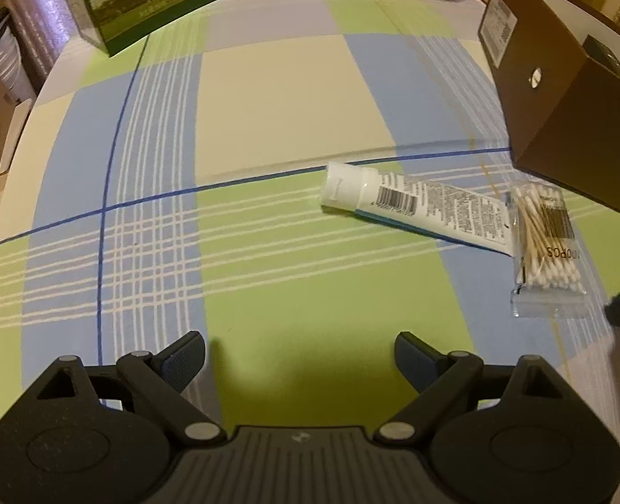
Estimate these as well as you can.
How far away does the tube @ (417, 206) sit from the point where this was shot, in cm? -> 18.9
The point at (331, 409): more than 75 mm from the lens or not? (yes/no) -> yes
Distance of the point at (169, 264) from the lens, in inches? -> 7.4
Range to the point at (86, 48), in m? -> 0.290
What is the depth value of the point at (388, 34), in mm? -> 296
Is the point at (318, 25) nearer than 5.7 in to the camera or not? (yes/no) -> no
